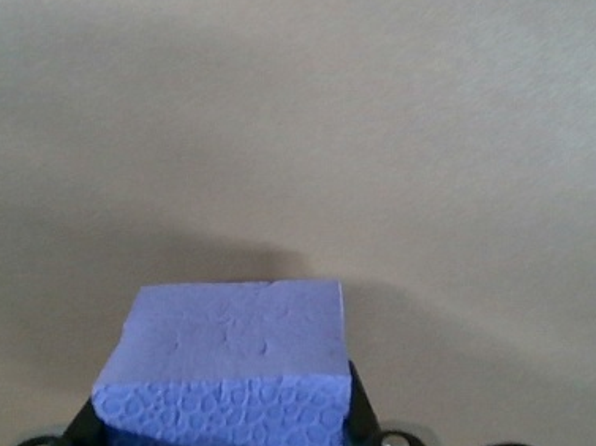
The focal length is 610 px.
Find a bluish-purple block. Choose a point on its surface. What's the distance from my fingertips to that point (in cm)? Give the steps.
Where the fingertips would meet: pixel (233, 385), depth ≈ 16.4 cm
Bluish-purple block: pixel (223, 393), depth ≈ 13.0 cm
Ahead = object depth − fingertip depth = 13.0 − 16.4 = -3.4 cm
Right of the fingertips ≈ 0.0 cm
Down from the fingertips ≈ -1.1 cm
Straight-line distance = √(ahead² + right² + down²) = √((-3.4)² + 0.0² + (-1.1)²) = 3.6 cm
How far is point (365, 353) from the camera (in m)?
0.215
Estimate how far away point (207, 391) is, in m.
0.130
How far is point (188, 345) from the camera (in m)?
0.144
